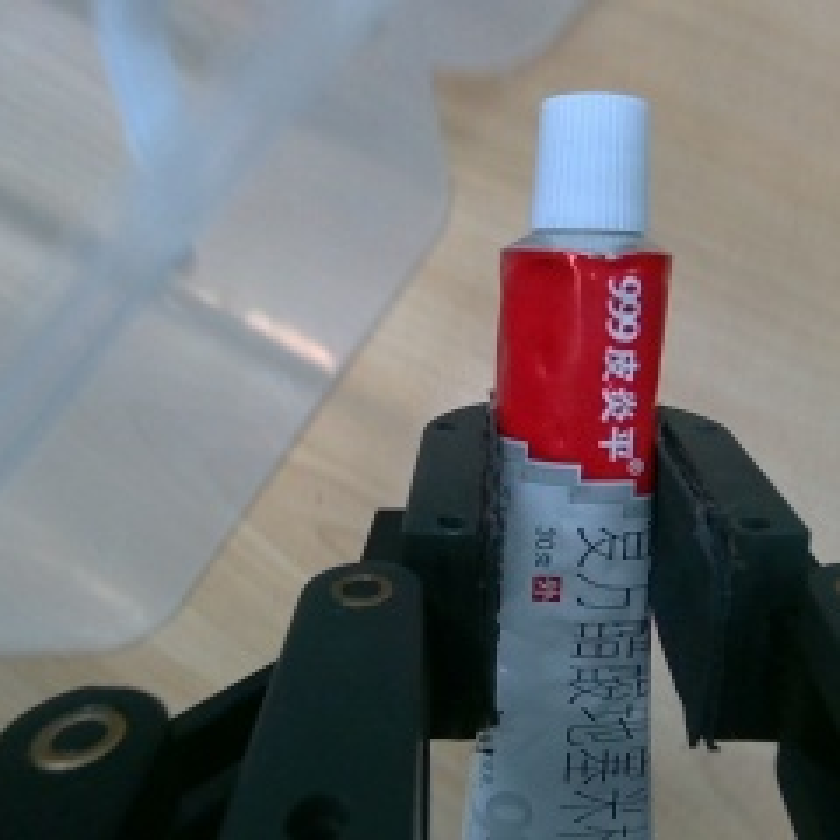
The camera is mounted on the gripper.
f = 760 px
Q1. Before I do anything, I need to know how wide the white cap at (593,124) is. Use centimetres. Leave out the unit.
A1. 1.3

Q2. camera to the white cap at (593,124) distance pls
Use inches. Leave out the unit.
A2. 3.4

